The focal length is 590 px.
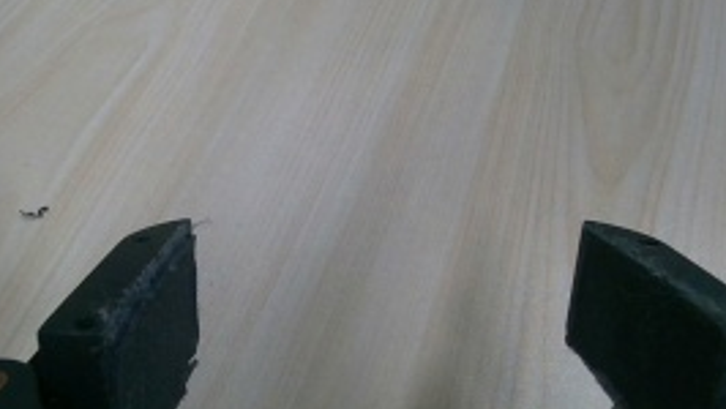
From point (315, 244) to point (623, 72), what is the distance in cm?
11.6

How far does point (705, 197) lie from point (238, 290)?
0.131 m

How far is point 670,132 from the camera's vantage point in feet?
0.598

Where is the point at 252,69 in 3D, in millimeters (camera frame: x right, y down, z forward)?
(-38, -46, 201)

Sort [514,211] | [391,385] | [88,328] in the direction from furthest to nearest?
[514,211] > [391,385] > [88,328]

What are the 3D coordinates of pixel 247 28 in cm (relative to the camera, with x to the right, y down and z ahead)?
(-4.2, -6.3, 21.3)

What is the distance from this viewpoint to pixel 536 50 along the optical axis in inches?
7.99

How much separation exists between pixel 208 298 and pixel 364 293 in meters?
0.041

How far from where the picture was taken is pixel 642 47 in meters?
0.203

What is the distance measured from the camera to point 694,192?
0.170 meters

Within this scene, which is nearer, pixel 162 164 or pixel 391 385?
pixel 391 385

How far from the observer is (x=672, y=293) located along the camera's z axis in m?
0.079

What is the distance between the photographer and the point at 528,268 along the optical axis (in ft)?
0.515

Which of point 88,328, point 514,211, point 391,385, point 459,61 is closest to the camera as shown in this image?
point 88,328

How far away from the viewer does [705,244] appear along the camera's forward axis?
161mm

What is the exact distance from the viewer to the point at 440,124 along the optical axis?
186 millimetres

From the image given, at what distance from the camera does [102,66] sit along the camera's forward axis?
0.668 feet

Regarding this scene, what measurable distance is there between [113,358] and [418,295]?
3.81 inches

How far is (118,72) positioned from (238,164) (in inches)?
2.47

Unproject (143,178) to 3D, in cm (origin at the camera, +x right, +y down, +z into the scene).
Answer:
(-6.7, -0.8, 17.6)

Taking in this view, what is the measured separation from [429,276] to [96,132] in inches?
4.56

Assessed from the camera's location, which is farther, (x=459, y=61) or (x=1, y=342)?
(x=459, y=61)
